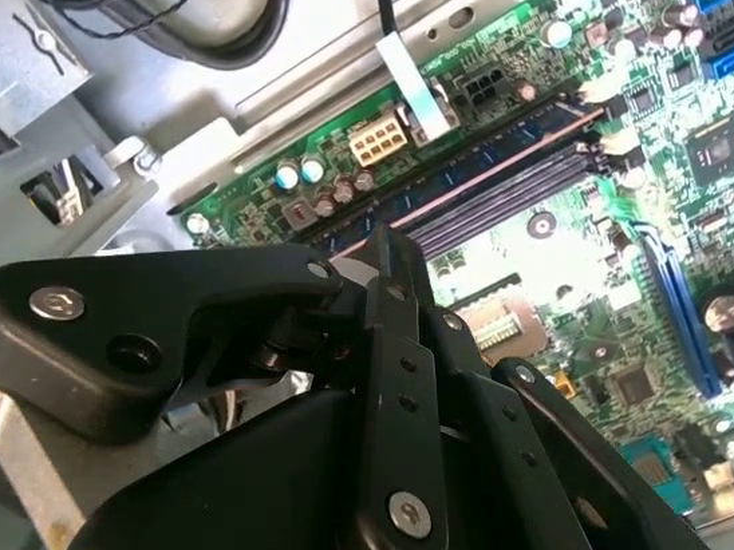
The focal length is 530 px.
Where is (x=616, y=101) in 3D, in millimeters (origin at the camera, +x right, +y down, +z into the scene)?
(84, -59, 176)

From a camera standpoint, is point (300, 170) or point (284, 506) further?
point (300, 170)

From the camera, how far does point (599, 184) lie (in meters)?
0.209

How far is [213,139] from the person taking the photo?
0.660 feet

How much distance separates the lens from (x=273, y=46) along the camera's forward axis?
0.640 feet

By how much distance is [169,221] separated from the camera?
221 mm

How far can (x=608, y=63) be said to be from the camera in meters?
0.187

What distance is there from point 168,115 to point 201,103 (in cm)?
1.4

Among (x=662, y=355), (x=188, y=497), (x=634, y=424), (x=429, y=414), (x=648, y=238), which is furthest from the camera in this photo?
(x=634, y=424)

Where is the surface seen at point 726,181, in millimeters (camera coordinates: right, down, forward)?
(145, -38, 210)

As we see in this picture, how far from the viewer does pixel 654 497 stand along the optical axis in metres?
0.091

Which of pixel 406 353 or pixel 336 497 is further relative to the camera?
pixel 406 353

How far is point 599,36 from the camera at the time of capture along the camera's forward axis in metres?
0.181

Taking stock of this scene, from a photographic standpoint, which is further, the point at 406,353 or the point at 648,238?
the point at 648,238

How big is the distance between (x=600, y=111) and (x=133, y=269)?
143 mm

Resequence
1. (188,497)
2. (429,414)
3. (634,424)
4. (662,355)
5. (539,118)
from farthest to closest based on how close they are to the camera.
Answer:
(634,424), (662,355), (539,118), (429,414), (188,497)

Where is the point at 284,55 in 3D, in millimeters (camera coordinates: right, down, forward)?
(-31, -82, 197)

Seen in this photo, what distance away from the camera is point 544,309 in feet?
0.776

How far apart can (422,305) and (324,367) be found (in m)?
0.030

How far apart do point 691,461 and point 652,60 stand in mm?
198

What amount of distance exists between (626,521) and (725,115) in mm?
177

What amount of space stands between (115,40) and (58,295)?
6.14 inches

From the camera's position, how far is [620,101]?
0.176 meters
